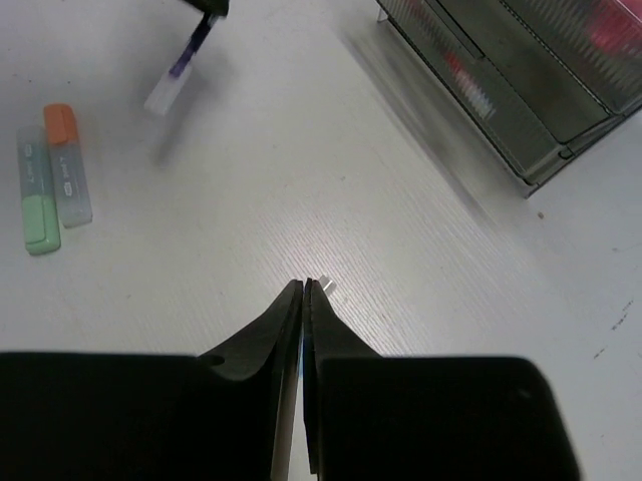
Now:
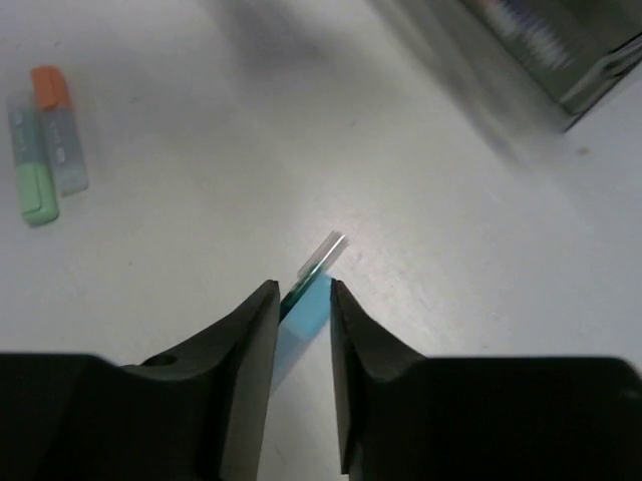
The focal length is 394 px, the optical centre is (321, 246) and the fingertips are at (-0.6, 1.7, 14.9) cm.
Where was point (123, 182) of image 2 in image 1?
[126, 218]
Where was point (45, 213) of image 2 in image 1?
[48, 244]
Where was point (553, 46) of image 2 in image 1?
[517, 132]
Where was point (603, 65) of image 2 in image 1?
[558, 151]
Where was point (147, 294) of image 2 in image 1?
[143, 326]
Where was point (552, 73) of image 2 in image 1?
[516, 153]
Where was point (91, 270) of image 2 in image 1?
[89, 300]
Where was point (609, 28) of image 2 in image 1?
[561, 125]
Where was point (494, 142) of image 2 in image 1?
[467, 202]
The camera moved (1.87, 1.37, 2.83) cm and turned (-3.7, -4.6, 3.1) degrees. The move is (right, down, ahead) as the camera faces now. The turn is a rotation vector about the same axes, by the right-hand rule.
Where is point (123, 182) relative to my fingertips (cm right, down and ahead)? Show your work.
Match in image 1: (126, 218)
Lens distortion: small
Corrected for the turn = (126, 218) rotated by (3.7, 4.6, -3.1) degrees = (161, 203)
Shift in x = 161 - 123 = 38 px
Pixels from centre = 161 - 321 = -160 px
Depth = (focal length * move right - pixels from centre * move ahead) / shift = (394 * 1.87 - (-160) * 2.83) / 38 = (736.78 - (-452.8)) / 38 = 1189.58 / 38 = 31.3 cm
Right of the camera = (x - centre x) * depth / focal length = (123 - 321) * 31.3 / 394 = -15.7 cm
Down from the camera = (y - centre y) * depth / focal length = (182 - 246) * 31.3 / 394 = -5.1 cm
Offset = (right, down, depth) - fingertips = (-15.7, -5.1, 31.3) - (-0.6, 1.7, 14.9) = (-15.1, -6.8, 16.4) cm
Between the fingers? no
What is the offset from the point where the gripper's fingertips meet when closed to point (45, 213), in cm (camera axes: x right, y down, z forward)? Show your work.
Match in image 1: (48, 244)
Lens distortion: small
Corrected for the turn = (48, 244) rotated by (3.7, 4.6, -3.1) degrees = (92, 232)
Shift in x = 92 - 45 = 47 px
Pixels from centre = 92 - 321 = -229 px
Depth = (focal length * move right - pixels from centre * move ahead) / shift = (394 * 1.87 - (-229) * 2.83) / 47 = (736.78 - (-648.07)) / 47 = 1384.85 / 47 = 29.5 cm
Right of the camera: about -21.0 cm
Down from the camera: about -2.5 cm
Offset = (right, down, depth) - fingertips = (-21.0, -2.5, 29.5) - (-0.6, 1.7, 14.9) = (-20.4, -4.2, 14.6) cm
Between the fingers? no
